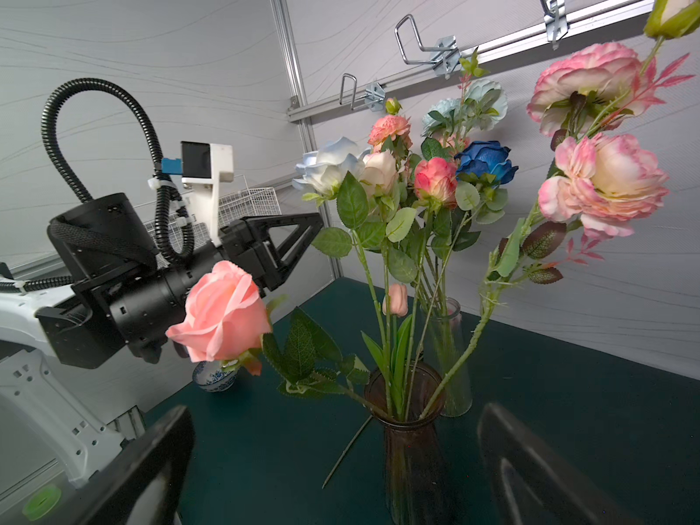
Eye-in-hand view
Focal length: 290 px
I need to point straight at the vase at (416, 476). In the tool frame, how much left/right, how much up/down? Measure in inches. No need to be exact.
right 4 in / down 12 in
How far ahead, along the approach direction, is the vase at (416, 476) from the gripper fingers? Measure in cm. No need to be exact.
approx. 15 cm
